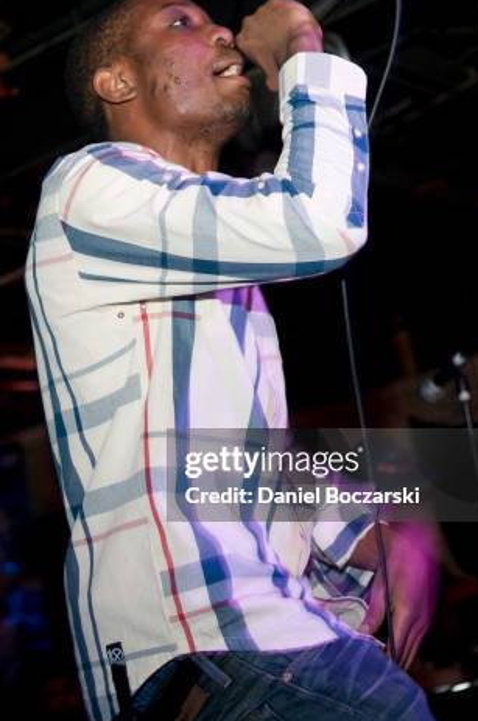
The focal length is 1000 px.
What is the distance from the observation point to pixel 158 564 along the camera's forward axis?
121 cm

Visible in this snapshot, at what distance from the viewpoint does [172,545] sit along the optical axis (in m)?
1.21

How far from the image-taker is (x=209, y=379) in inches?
51.0

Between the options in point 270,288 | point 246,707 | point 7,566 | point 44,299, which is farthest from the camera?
point 7,566

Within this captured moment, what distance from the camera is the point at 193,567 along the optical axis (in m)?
1.20

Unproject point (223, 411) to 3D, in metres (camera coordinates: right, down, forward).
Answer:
(-0.02, 0.07, 1.28)

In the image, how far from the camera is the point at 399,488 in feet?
5.76

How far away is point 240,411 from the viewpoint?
1.30 m

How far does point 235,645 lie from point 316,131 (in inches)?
25.9

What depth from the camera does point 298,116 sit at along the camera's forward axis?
1.35 m

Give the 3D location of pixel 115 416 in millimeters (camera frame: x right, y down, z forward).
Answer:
(-156, 71, 1276)

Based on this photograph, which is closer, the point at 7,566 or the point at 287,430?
the point at 287,430

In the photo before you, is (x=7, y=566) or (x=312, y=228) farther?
(x=7, y=566)

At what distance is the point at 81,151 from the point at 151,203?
182 millimetres

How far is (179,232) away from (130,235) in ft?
0.23

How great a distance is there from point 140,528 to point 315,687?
0.28 m

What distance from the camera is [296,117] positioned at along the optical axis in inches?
53.3

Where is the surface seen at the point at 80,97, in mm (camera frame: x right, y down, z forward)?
(-289, -479, 1806)

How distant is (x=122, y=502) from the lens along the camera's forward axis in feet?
4.09

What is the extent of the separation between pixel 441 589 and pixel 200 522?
16.6 feet

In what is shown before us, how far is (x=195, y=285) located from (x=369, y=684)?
0.53 meters

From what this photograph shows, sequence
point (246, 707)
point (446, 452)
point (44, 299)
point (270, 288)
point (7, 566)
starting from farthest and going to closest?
point (7, 566), point (270, 288), point (446, 452), point (44, 299), point (246, 707)

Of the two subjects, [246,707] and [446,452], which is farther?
[446,452]
